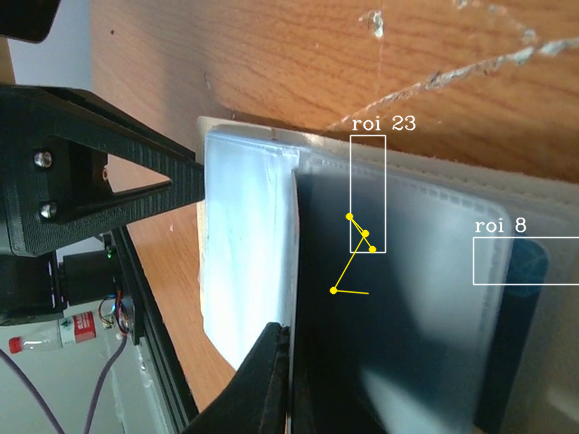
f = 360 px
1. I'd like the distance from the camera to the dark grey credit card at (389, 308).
8.3 cm
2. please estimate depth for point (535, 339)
6.0 cm
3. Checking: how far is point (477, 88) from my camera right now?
6.5 cm
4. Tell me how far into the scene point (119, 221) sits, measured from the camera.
14.9 cm
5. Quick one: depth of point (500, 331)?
6.4 cm
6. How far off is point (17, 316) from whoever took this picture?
36.2 cm
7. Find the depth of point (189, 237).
21.6 cm
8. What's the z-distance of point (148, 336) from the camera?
36.9 cm
